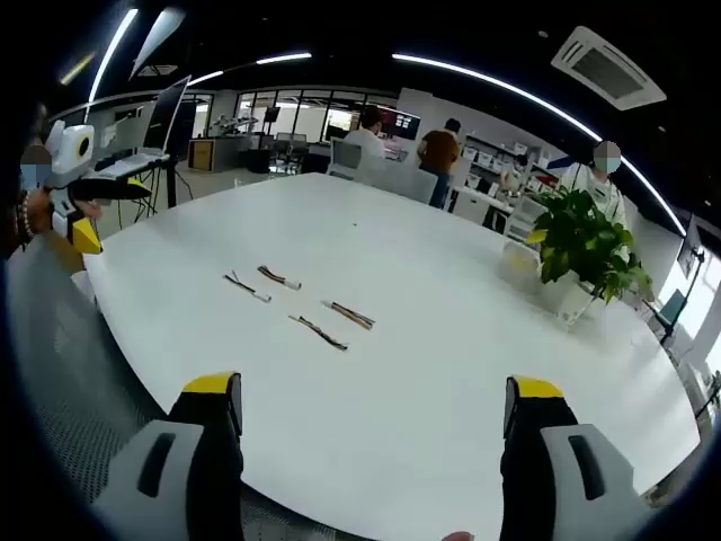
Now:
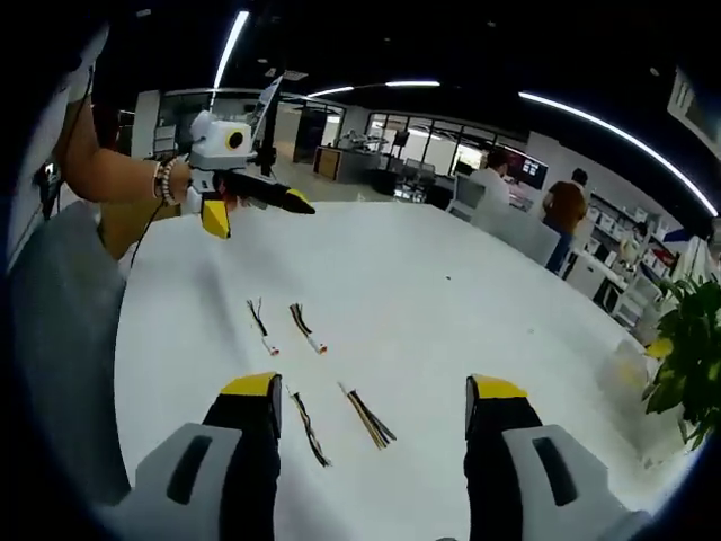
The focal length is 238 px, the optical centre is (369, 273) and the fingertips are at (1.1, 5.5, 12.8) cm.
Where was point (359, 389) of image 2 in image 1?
[336, 299]
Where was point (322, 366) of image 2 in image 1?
[305, 295]
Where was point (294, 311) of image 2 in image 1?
[263, 271]
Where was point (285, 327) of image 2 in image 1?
[264, 282]
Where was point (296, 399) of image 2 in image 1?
[302, 320]
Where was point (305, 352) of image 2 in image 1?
[288, 292]
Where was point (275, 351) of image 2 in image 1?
[268, 298]
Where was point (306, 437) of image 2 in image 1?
[321, 337]
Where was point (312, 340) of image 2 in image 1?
[289, 283]
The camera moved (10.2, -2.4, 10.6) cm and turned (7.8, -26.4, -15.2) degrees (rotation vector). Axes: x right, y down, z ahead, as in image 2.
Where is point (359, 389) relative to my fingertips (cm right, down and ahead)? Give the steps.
Same point in image 1: (336, 299)
Lens distortion: small
Without the rotation = (336, 299) rotated by (-7.8, 26.4, 15.2) degrees = (437, 339)
Shift in x = 437 - 359 = 78 px
Pixels from centre = 437 - 369 = 68 px
Depth = (focal length · move right - pixels from centre · move ahead) / shift = (238 · 10.2 - 68 · 10.6) / 78 = (2427.6 - 720.8) / 78 = 1706.8 / 78 = 21.9 cm
Right of the camera ≈ -1.0 cm
Down from the camera ≈ 11.6 cm
Offset = (right, down, depth) - fingertips = (-1.0, 11.6, 21.9) - (1.1, 5.5, 12.8) = (-2.1, 6.1, 9.1) cm
Would closing now pinch that exact spot? no
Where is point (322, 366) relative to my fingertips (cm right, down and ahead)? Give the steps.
Same point in image 1: (305, 295)
Lens distortion: small
Without the rotation = (305, 295) rotated by (-7.8, 26.4, 15.2) degrees = (408, 325)
Shift in x = 408 - 322 = 86 px
Pixels from centre = 408 - 369 = 39 px
Depth = (focal length · move right - pixels from centre · move ahead) / shift = (238 · 10.2 - 39 · 10.6) / 86 = (2427.6 - 413.4) / 86 = 2014.2 / 86 = 23.4 cm
Right of the camera ≈ -4.9 cm
Down from the camera ≈ 9.9 cm
Offset = (right, down, depth) - fingertips = (-4.9, 9.9, 23.4) - (1.1, 5.5, 12.8) = (-6.0, 4.4, 10.6) cm
Would closing now pinch that exact spot? no
